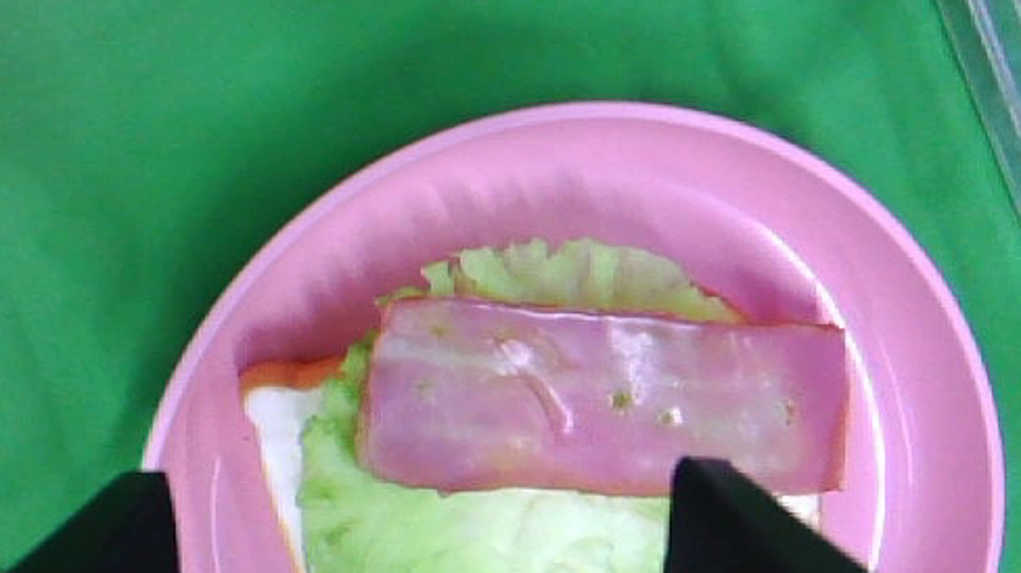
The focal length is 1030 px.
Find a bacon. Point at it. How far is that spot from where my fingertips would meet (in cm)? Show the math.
Where the fingertips would meet: at (415, 536), depth ~ 12.1 cm
Bacon: at (488, 396), depth ~ 23.3 cm
Forward = object depth - fingertip depth = 23.3 - 12.1 = 11.2 cm
Right of the fingertips ~ 1.6 cm
Down from the fingertips ~ -0.2 cm
Total distance = sqrt(forward**2 + right**2 + down**2) = sqrt(11.2**2 + 1.6**2 + (-0.2)**2) = 11.3 cm
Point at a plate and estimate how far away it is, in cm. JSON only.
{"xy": [762, 222], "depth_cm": 25.7}
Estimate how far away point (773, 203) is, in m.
0.251
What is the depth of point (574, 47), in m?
0.259
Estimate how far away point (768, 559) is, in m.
0.093
